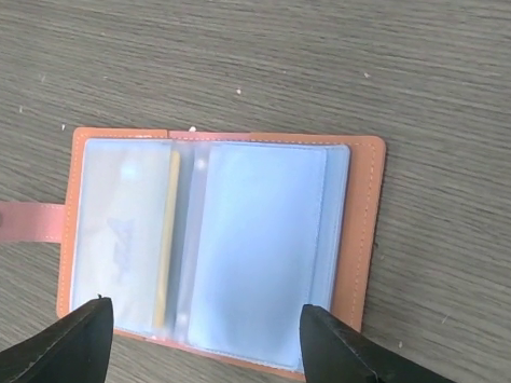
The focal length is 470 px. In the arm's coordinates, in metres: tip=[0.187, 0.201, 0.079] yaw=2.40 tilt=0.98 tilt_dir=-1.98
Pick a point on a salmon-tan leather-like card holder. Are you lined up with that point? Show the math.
Salmon-tan leather-like card holder: at (212, 226)
Where the gripper would land if lowered straight down: (263, 302)
Error right in the picture: about -0.024 m
Error up in the picture: about 0.034 m
Picture right, in the arm's axes = (cos(yaw), sin(yaw)) = (cos(2.40), sin(2.40)) = (-0.737, 0.675)
Picture up, in the arm's axes = (-sin(yaw), cos(yaw)) = (-0.675, -0.737)
Move = error right * picture right + error up * picture up = -0.024 * (-0.737, 0.675) + 0.034 * (-0.675, -0.737) = (-0.005, -0.041) m
Target = tip + move = (0.187, 0.201) + (-0.005, -0.041) = (0.182, 0.160) m
Distance to move = sqrt((-0.005)^2 + (-0.041)^2) = 0.041 m
Lined up (within 0.02 m)? 0.041 >= 0.02, so no
